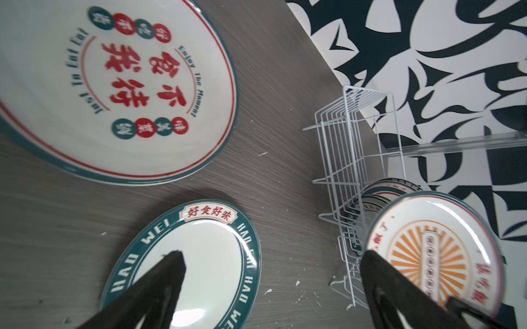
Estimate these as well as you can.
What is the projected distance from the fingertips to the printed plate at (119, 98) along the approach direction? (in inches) About 4.4 in along the axis.
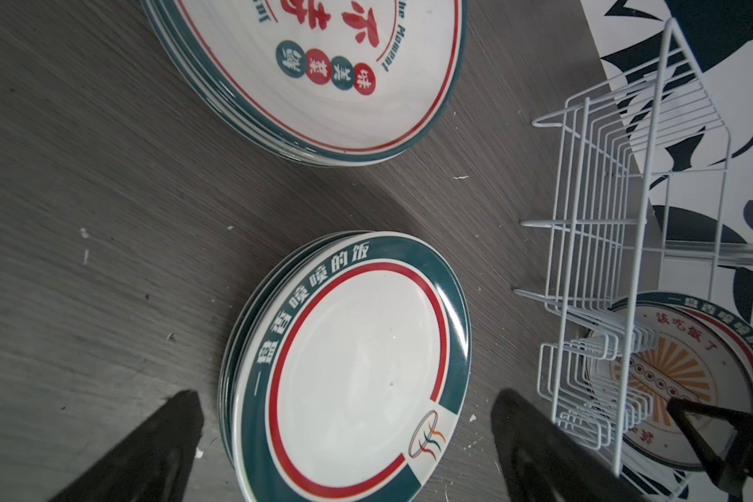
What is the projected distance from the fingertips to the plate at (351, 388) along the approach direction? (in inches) About 2.8 in along the axis.
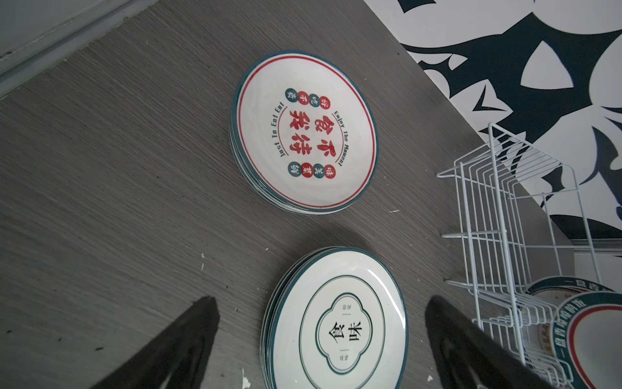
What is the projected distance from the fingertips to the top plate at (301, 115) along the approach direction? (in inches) About 9.1 in along the axis.
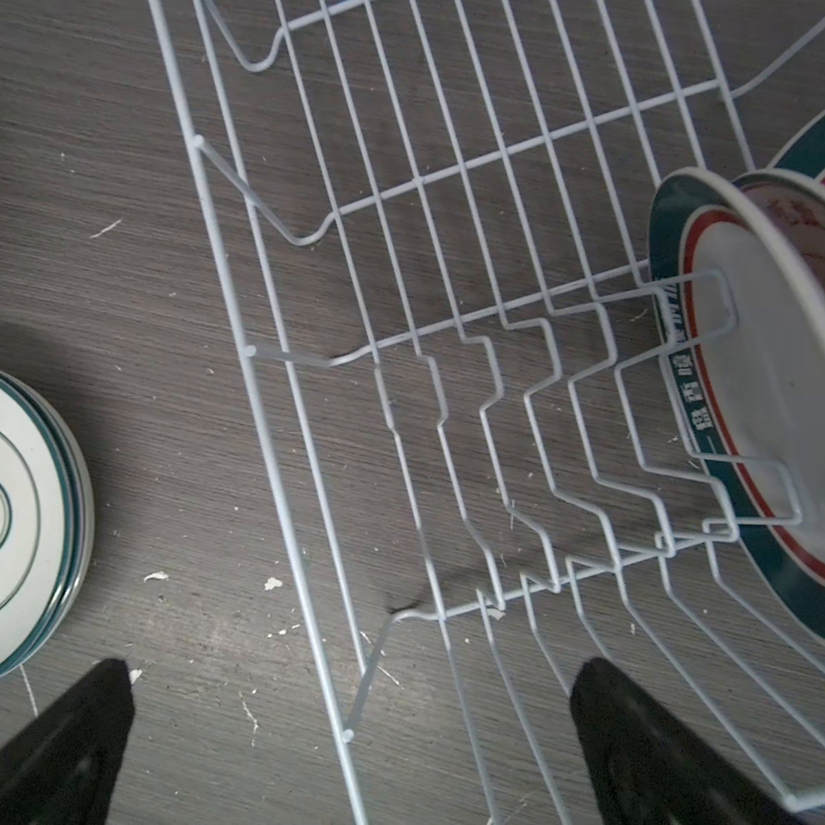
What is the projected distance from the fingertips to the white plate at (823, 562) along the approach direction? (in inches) About 2.7 in along the axis.
